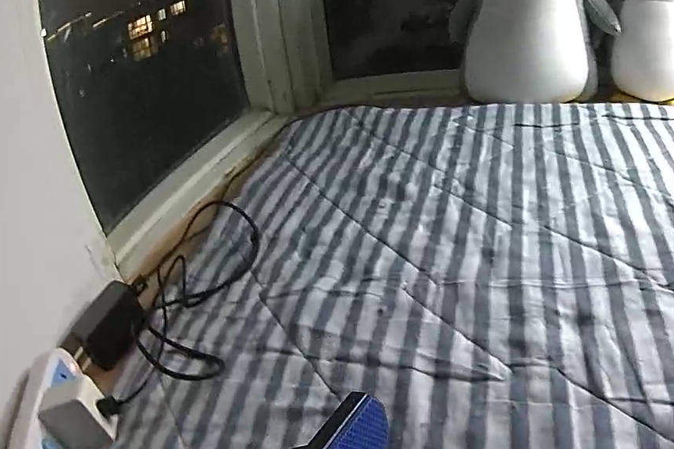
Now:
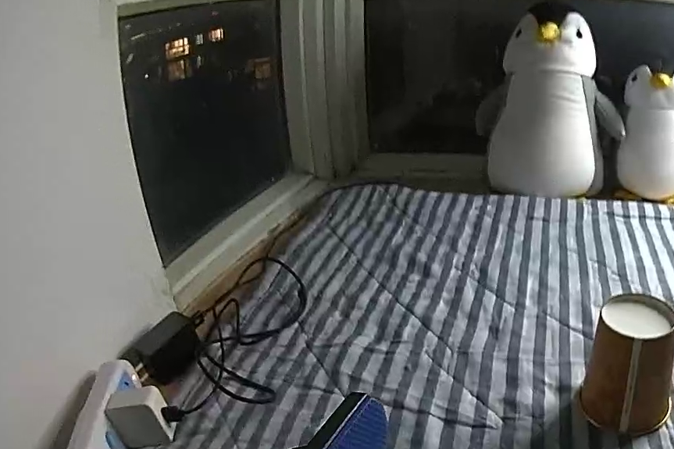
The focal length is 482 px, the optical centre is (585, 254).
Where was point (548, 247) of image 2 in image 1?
[543, 154]
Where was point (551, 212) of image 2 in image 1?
[543, 117]
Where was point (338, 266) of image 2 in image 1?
[298, 200]
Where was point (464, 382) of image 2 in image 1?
[455, 322]
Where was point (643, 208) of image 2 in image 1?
[647, 109]
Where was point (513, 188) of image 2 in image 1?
[496, 97]
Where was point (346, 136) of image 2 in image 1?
[306, 64]
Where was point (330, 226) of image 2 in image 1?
[289, 159]
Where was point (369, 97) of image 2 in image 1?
[329, 20]
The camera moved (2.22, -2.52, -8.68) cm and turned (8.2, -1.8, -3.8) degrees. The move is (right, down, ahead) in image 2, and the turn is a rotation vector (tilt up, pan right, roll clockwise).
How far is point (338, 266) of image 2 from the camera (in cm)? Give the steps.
In image 1: (298, 200)
Lens distortion: too large to triangulate
Depth ≈ 50.7 cm
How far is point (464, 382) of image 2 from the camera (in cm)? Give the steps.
In image 1: (455, 322)
Lens distortion: small
Without the rotation = (455, 322) rotated by (-8.2, 1.8, 3.8) degrees = (461, 385)
Parallax in x = 461 - 464 = -3 px, too small to triangulate
Depth ≈ 37.4 cm
